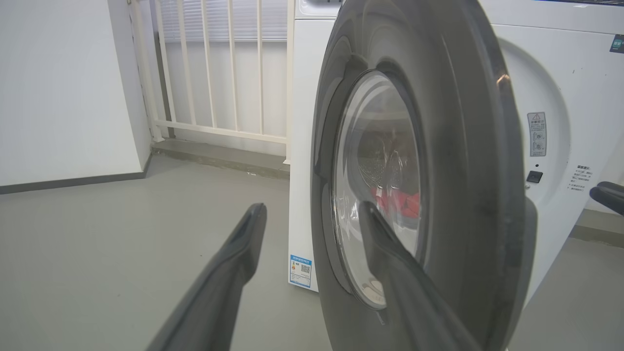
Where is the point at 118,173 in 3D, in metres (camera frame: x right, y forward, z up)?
(-1.120, 1.330, -0.022)

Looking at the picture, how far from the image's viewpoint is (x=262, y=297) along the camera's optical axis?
0.706 m

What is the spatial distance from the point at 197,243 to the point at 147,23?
127.9cm

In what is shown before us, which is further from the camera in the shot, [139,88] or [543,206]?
[139,88]

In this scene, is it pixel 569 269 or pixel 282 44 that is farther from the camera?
pixel 282 44

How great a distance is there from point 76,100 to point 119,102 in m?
0.191

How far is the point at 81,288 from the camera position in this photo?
0.663 m

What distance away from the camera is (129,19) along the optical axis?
1.234 meters

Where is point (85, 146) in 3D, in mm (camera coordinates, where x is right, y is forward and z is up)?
(-1225, 1218, 127)

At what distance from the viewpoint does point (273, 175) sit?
1.470 m

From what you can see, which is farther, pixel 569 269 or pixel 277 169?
pixel 277 169

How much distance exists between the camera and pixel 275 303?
686 mm

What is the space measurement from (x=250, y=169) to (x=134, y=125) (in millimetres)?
697

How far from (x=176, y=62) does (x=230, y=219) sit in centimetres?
101.5

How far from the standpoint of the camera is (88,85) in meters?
1.124

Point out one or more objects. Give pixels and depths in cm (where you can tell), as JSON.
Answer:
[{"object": "door", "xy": [438, 194]}, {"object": "white railing", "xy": [209, 73], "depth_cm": 132.6}]

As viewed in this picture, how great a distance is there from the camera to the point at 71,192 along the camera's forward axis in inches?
48.02

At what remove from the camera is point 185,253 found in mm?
847
